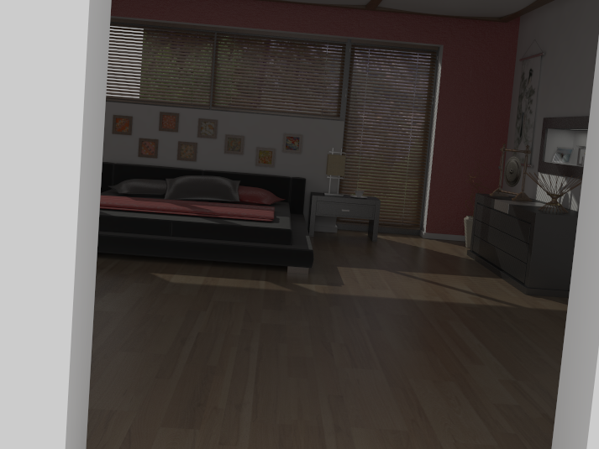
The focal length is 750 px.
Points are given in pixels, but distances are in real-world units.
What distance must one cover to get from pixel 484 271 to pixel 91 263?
197 inches

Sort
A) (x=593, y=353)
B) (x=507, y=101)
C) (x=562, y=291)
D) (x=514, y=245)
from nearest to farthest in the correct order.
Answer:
(x=593, y=353), (x=562, y=291), (x=514, y=245), (x=507, y=101)

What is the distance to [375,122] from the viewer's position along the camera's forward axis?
26.8 ft

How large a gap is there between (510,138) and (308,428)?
5.93 meters

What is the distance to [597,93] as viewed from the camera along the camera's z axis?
1.81 meters

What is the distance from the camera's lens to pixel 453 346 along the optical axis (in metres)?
3.96

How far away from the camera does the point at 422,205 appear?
8336 mm

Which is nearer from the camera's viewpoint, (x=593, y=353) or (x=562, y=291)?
(x=593, y=353)

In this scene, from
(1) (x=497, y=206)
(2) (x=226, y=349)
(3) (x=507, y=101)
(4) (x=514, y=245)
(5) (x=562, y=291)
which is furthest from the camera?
(3) (x=507, y=101)

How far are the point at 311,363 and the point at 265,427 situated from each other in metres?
0.79

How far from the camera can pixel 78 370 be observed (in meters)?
1.78

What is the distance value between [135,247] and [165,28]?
337cm

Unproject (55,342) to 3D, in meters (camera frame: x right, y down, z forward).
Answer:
(-0.55, 0.26, 1.69)

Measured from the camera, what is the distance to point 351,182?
826 cm

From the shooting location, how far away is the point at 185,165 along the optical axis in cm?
791

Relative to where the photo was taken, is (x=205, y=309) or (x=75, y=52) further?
(x=205, y=309)

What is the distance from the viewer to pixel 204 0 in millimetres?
7790

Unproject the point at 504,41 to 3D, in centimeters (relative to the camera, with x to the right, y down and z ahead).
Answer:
(221, -197, 792)

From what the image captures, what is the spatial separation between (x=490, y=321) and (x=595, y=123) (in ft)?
9.54

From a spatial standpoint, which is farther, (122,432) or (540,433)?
(540,433)

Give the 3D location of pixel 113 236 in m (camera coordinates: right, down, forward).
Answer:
(-1.37, 0.09, 5.53)

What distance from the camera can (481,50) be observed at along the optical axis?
7.92m

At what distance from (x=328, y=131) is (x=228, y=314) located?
401 centimetres
